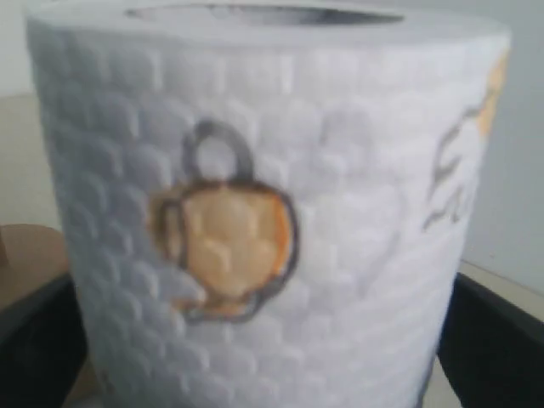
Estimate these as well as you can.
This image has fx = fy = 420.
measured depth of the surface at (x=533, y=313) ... 36.7 cm.
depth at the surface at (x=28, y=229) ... 39.5 cm.
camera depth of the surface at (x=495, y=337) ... 9.2 cm.
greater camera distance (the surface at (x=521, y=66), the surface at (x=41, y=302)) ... The surface at (x=521, y=66).
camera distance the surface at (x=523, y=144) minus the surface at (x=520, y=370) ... 28.1 cm.
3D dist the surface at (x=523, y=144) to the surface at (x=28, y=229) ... 45.2 cm.
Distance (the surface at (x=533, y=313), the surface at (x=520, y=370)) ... 34.2 cm.
